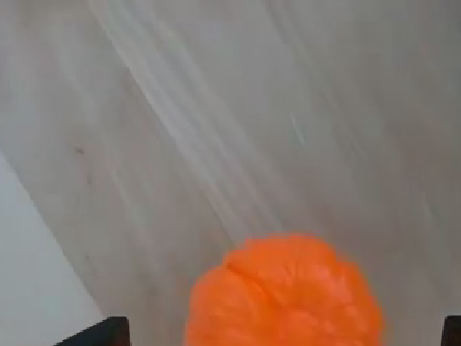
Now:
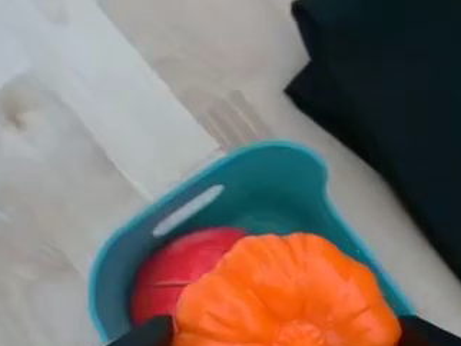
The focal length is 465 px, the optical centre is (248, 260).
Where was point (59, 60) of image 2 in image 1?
out of view
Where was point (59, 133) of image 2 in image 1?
out of view
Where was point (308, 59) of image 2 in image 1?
out of view
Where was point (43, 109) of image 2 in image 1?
out of view
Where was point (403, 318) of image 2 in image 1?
on the gripper
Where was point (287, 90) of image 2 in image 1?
out of view
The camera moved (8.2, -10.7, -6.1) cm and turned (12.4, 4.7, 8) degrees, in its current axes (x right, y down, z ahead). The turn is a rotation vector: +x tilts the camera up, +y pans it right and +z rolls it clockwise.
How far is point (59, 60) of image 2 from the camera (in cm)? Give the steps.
In image 1: out of view, so can't triangulate
Depth ≈ 24.7 cm
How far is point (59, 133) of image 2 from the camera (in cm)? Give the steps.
In image 1: out of view, so can't triangulate
Depth ≈ 23.9 cm
